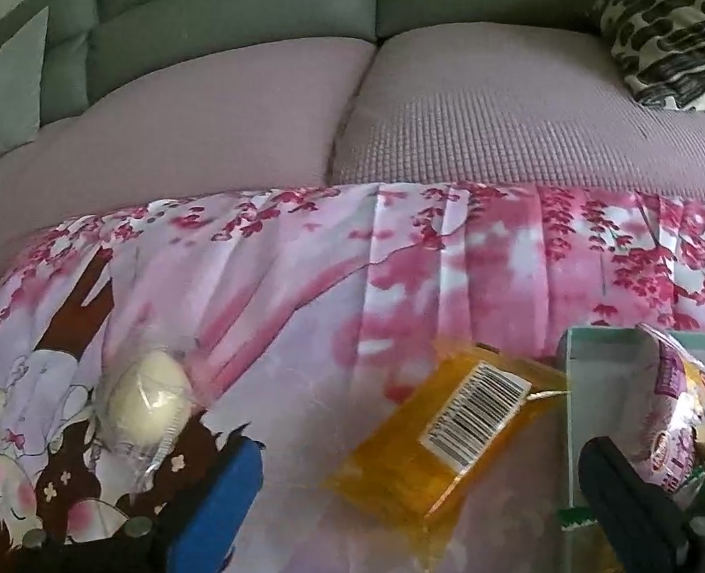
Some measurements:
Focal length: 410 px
* **distant one of the cloth near 299,295, the yellow packet near 446,442:** cloth
* **lens-to-surface at 677,37 distance (centimetres):** 32.0
* **the yellow packet near 446,442 distance from the cloth near 299,295 (centimetres):** 14.9
* **deeper of the surface at 266,37 and the surface at 217,110:** surface at 266,37
* **the surface at 512,315 camera range (centimetres):** 23.0
* **point-to-point distance the surface at 512,315–the surface at 677,37 (centimetres):** 46.0
